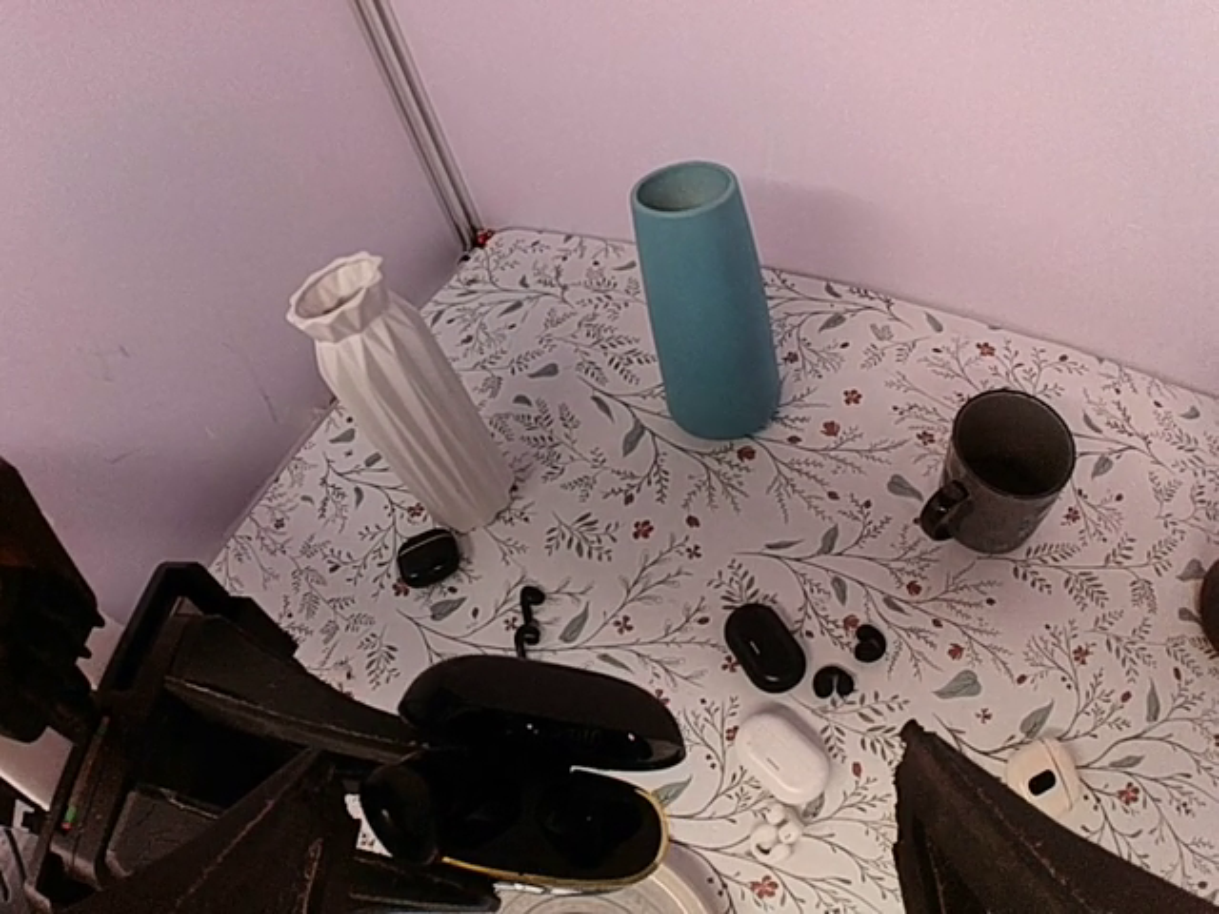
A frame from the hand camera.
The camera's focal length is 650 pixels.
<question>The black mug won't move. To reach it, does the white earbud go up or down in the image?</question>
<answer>up</answer>
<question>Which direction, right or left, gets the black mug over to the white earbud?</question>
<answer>left</answer>
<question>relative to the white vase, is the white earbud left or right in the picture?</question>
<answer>right</answer>
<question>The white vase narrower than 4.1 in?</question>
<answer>yes</answer>
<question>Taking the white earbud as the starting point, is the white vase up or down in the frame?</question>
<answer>up</answer>
